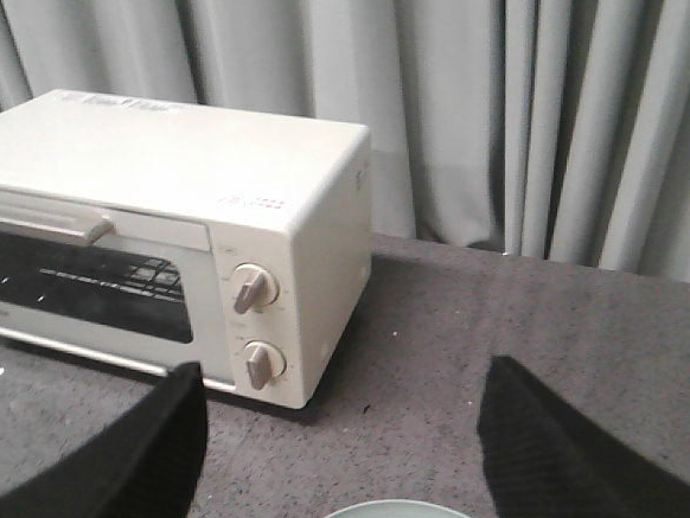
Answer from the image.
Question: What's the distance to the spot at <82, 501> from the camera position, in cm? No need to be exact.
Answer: Approximately 7 cm.

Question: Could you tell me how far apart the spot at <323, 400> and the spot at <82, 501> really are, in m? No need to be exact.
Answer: Around 0.42 m, point to point.

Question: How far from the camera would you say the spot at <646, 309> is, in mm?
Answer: 548 mm, roughly.

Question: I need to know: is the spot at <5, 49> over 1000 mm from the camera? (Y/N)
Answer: N

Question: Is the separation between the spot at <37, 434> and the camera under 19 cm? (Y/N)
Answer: N

